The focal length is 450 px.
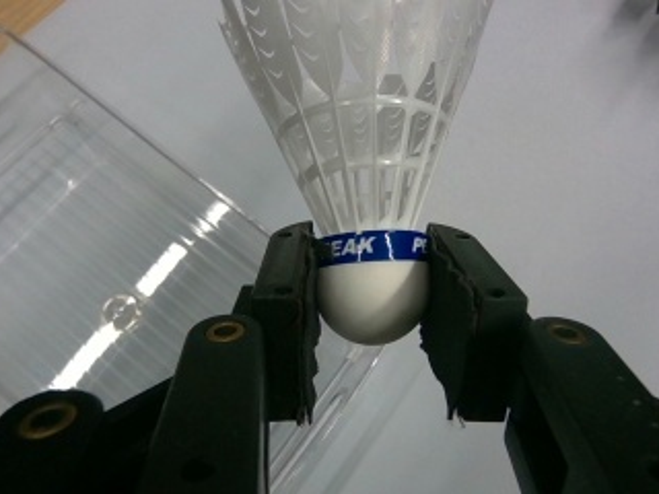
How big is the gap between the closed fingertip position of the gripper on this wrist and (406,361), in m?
0.18

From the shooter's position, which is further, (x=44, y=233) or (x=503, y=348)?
(x=44, y=233)

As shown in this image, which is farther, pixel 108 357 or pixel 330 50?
pixel 108 357

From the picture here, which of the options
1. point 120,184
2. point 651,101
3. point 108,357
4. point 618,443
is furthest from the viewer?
point 651,101

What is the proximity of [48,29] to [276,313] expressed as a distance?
345 mm

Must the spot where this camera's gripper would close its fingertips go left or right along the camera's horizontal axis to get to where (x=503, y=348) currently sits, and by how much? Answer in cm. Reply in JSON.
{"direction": "right", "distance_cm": 2.0}

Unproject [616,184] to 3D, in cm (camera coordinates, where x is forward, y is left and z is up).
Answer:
(32.3, -20.8, 4.6)

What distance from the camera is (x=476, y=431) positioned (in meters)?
0.27

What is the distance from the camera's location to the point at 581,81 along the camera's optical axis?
1.134ft

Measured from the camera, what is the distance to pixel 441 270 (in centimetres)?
8.5

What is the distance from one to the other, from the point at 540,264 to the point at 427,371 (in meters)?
0.11

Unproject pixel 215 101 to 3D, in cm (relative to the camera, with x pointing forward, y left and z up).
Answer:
(31.0, 7.9, 10.1)

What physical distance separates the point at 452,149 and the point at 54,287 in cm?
27.4

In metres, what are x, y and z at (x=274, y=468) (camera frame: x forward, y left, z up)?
(0.251, 0.031, -0.125)

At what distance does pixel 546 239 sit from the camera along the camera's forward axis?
306mm

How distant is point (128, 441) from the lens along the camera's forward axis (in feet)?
0.21

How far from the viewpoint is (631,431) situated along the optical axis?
51 mm

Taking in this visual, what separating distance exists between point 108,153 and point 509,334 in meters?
0.29

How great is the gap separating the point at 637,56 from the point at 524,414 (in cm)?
40.3

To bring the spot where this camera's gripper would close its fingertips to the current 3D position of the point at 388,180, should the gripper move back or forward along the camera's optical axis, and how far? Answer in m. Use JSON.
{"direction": "back", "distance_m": 0.027}

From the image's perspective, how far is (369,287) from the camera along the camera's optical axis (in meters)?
0.08

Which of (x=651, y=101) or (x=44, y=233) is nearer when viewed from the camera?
(x=44, y=233)

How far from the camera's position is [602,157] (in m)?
0.33

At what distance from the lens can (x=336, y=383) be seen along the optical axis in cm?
26.7

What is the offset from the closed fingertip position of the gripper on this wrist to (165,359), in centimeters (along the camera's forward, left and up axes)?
(14.8, 10.5, -5.8)

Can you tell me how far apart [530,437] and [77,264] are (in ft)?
0.90

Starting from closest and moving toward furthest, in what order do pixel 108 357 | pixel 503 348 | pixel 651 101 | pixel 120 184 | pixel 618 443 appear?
1. pixel 618 443
2. pixel 503 348
3. pixel 108 357
4. pixel 120 184
5. pixel 651 101
